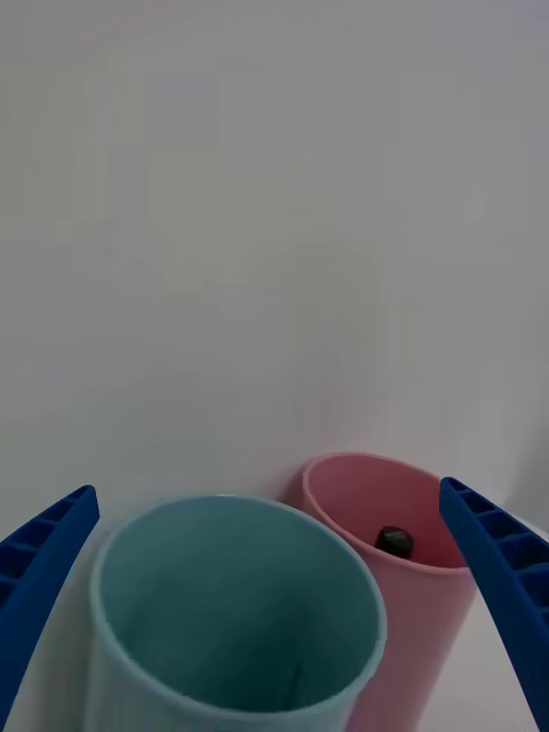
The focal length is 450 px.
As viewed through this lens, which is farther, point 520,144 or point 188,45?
point 520,144

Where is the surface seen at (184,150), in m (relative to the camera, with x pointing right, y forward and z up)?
(-0.050, 0.254, 0.124)

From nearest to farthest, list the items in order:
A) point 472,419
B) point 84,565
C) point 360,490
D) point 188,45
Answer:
point 188,45, point 84,565, point 360,490, point 472,419

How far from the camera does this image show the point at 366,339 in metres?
0.408

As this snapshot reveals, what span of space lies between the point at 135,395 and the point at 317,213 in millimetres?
180

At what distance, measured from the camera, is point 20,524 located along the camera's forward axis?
0.861ft

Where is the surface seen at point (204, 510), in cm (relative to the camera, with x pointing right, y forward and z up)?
(-4.9, 31.8, -10.1)

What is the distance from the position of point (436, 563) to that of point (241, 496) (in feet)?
0.692

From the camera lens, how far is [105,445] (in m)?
0.280

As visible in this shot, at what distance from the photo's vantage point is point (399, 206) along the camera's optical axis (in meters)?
0.378

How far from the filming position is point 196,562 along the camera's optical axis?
1.056 ft

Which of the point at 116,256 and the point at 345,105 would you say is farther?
the point at 345,105

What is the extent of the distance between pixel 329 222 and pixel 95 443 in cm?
22.5

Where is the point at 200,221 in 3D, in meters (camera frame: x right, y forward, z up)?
(-0.044, 0.272, 0.089)

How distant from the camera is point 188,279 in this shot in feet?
0.915

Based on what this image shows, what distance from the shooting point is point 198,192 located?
26.5cm

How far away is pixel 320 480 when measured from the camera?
420 millimetres

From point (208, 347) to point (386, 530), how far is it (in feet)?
0.745

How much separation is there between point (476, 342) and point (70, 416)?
0.463 metres

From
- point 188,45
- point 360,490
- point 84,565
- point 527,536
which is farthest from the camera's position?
point 360,490

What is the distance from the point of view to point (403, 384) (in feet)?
1.548

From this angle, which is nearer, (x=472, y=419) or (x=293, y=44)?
(x=293, y=44)

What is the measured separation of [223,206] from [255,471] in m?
0.210
